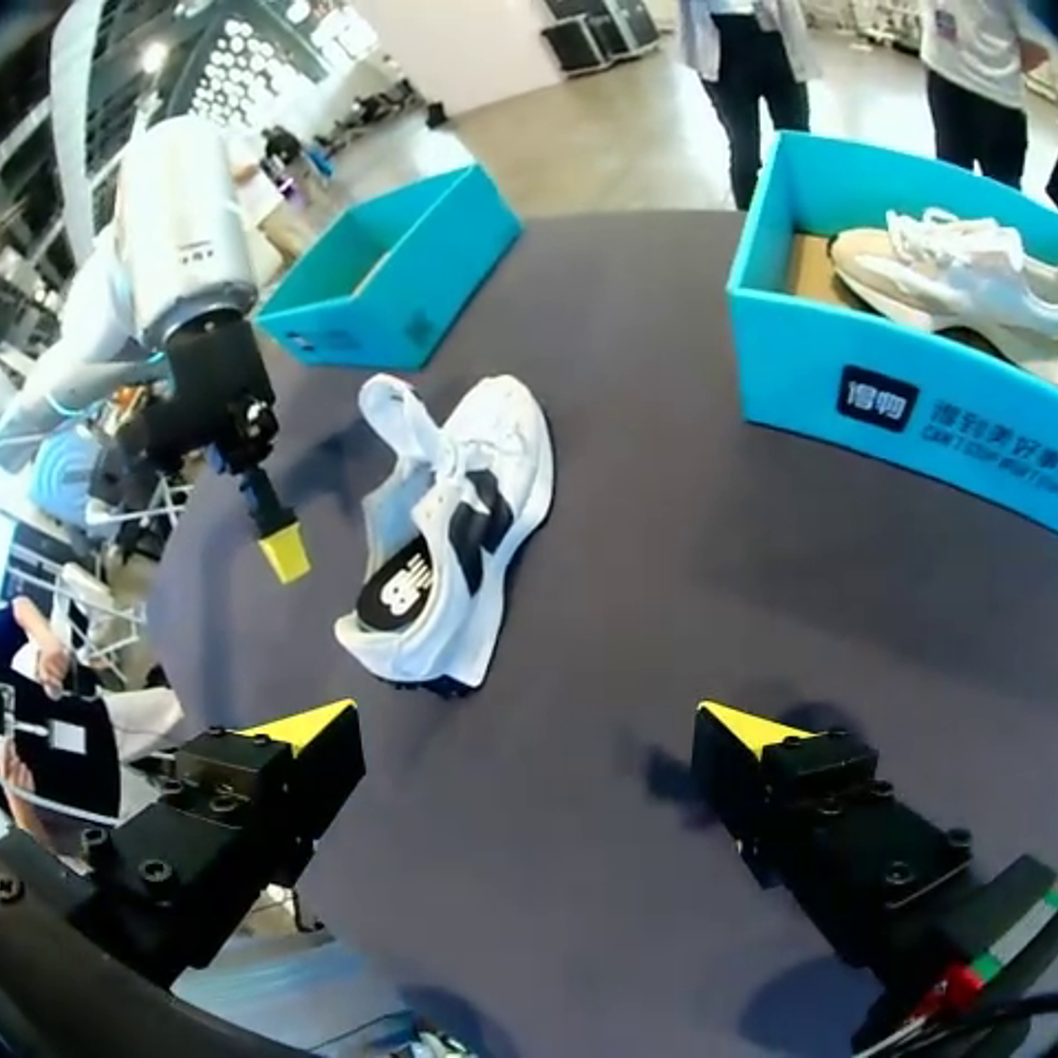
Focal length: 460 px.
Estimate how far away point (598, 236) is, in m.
0.527
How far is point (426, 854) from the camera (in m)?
0.338
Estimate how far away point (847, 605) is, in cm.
27.1
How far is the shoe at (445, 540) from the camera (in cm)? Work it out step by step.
Real size ~ 23.6 cm
Endpoints: (430, 685), (461, 400)
Apparent size = sqrt((461 - 430)**2 + (685 - 400)**2) = 287 px
Distance = focal length * real size / apparent size = 460 * 23.6 / 287 = 37.8 cm
